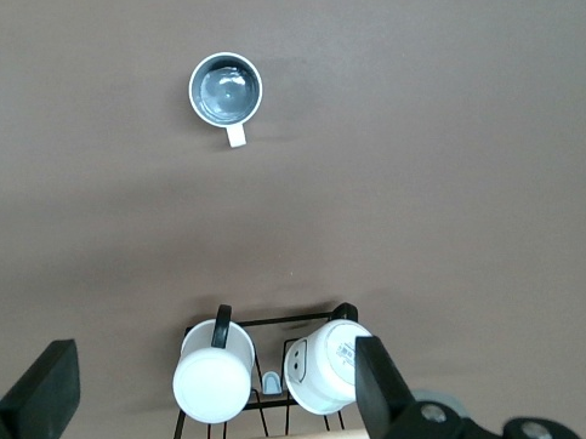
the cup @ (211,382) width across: 7.8 centimetres
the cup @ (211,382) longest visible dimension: 12.5 centimetres
